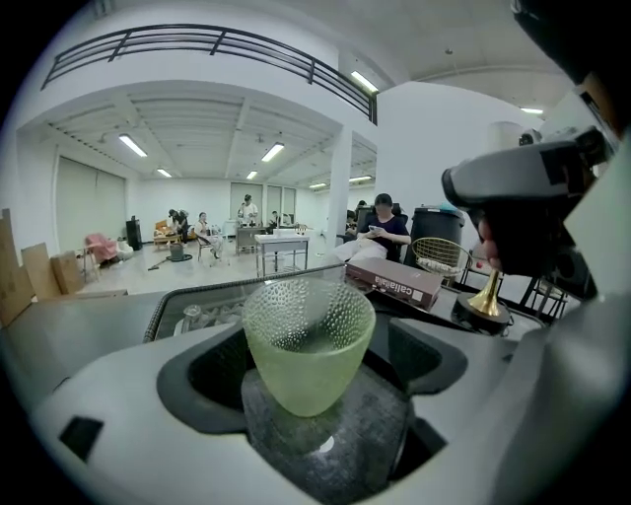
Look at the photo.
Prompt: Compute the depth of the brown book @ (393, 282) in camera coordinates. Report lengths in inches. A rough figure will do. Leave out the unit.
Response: 13

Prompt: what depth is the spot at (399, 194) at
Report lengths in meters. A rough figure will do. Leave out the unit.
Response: 2.51

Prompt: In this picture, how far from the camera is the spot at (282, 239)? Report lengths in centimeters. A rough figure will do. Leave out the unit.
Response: 198

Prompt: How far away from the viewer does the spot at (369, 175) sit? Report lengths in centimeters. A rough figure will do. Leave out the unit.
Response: 454

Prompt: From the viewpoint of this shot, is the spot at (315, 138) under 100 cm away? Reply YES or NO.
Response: NO

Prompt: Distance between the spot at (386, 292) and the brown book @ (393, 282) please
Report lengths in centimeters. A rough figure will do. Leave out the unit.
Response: 3

